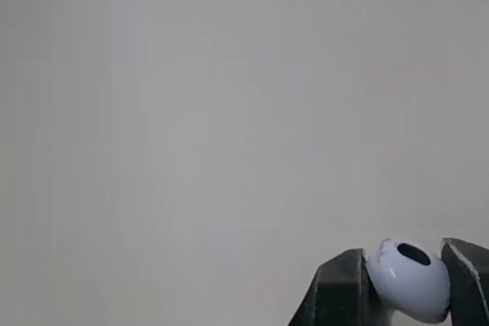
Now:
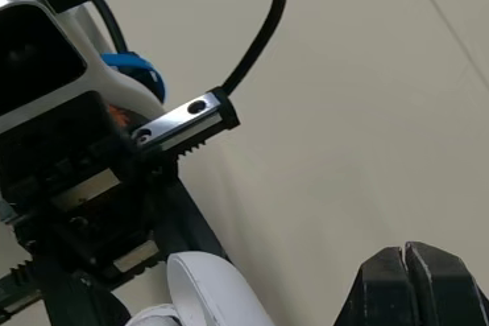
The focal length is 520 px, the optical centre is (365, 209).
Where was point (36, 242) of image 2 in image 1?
out of view
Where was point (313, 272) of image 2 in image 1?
out of view
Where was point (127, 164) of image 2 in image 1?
out of view
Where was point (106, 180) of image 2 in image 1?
out of view
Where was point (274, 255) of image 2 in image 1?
out of view
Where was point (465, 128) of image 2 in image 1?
out of view
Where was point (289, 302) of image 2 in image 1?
out of view
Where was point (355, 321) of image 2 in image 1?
on the gripper
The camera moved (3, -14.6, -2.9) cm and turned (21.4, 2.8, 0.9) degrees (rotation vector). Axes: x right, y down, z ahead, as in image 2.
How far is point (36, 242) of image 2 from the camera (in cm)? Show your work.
Same point in image 1: out of view, so can't triangulate
Estimated depth: about 15.5 cm
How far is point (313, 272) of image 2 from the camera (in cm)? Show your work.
Same point in image 1: out of view, so can't triangulate
Estimated depth: about 28.9 cm
